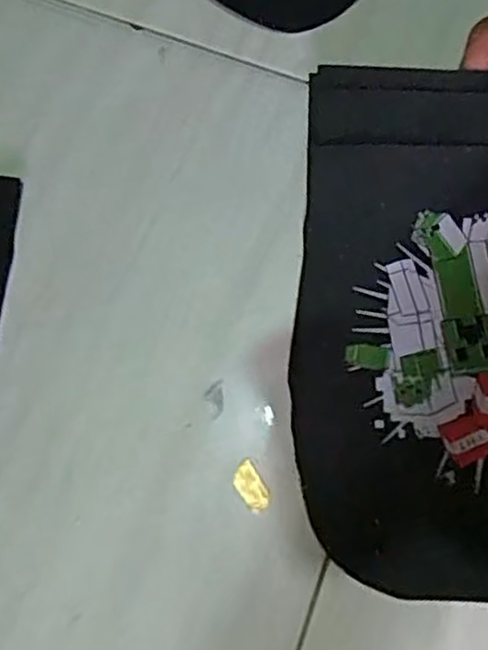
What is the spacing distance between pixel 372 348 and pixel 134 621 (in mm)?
187

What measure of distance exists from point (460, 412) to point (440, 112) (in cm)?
17.6

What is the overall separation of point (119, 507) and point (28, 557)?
0.162 feet

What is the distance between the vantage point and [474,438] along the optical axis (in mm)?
406

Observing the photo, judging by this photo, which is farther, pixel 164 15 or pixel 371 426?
pixel 164 15

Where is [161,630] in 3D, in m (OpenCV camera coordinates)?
(-0.039, 0.152, 0.420)

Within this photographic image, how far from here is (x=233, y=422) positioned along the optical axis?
42.9cm

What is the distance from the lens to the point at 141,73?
1.565ft

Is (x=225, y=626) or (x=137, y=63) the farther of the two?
(x=137, y=63)

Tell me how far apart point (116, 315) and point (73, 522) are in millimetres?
112

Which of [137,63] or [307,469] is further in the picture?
[137,63]

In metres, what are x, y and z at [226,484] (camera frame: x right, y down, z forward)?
(-0.007, 0.084, 0.426)

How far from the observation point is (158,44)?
1.558ft

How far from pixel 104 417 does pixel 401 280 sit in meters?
0.19

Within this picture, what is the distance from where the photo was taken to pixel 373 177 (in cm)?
42.3

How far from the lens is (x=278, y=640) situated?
1.357 feet

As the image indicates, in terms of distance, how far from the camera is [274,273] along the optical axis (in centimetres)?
44.1

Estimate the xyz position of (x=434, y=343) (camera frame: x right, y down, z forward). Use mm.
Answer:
(112, 10, 415)

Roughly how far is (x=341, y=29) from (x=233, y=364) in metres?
0.24

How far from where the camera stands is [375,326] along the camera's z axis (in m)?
0.42

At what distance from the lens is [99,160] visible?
18.47 inches
